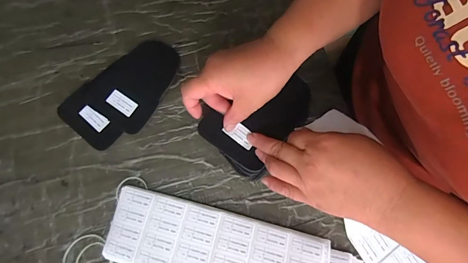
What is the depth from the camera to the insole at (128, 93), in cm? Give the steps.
Edges: (163, 42), (106, 117)
Real size across the line of sight ≈ 13.5 cm
Apparent size = sqrt((163 - 106)^2 + (117 - 42)^2) = 94 px
Focal length ≈ 300 px
Distance = focal length * real size / apparent size = 300 * 13.5 / 94 = 43.1 cm
